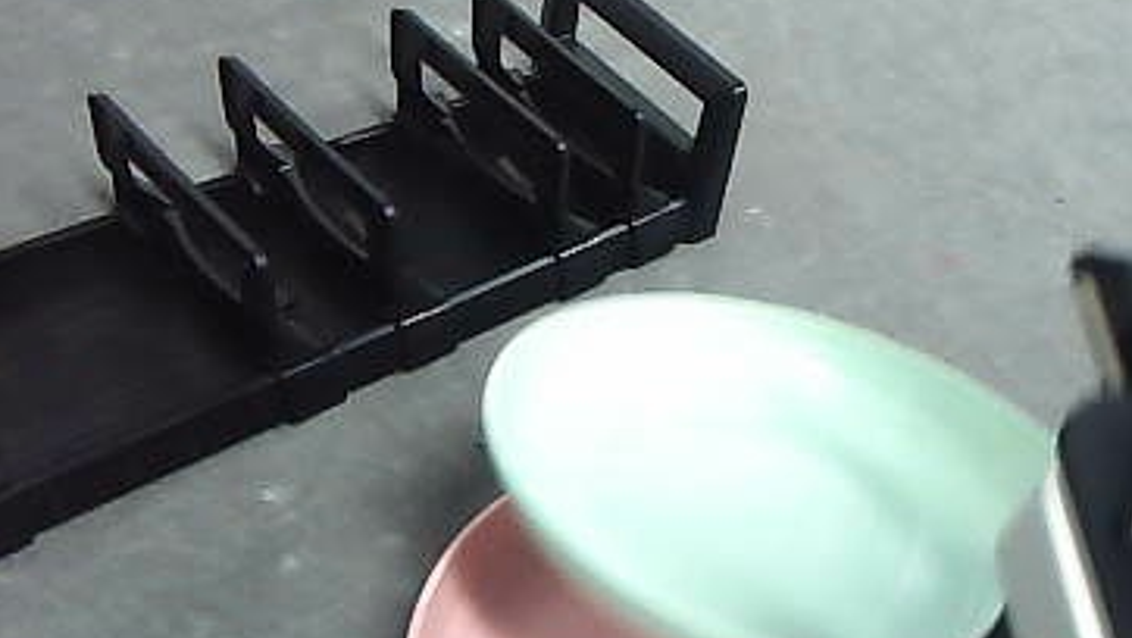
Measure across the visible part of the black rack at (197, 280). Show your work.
Actual span: about 12.5 cm
Endpoints: (115, 102), (264, 426)
Span in the image = sqrt((264 - 115)^2 + (426 - 102)^2) = 357 px
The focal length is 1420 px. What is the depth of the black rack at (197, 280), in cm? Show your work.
Depth = focal length * actual span / span in the image = 1420 * 12.5 / 357 = 49.7 cm
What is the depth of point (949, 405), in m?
0.489
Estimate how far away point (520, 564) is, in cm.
48.2
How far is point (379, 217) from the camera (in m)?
0.514
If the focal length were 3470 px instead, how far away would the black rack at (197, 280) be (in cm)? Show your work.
Depth = focal length * actual span / span in the image = 3470 * 12.5 / 357 = 121.5 cm
